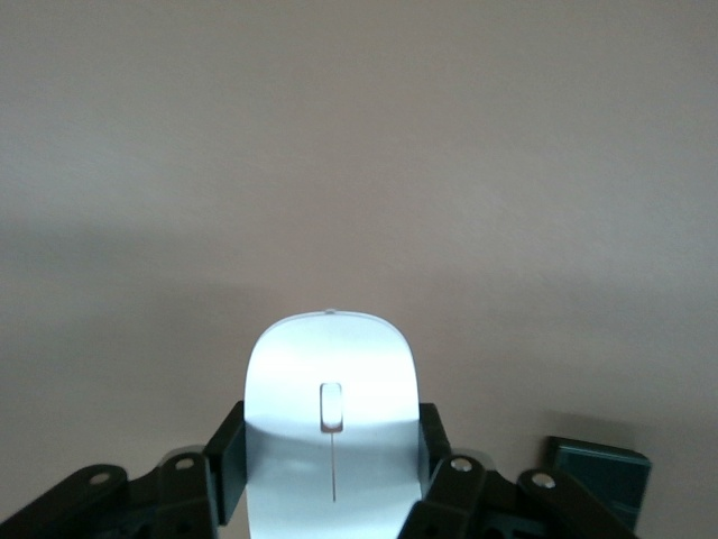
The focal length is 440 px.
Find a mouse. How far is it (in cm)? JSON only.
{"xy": [332, 390], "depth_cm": 13.5}
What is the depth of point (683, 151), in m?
0.305
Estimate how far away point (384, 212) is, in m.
0.298
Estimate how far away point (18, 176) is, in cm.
28.2
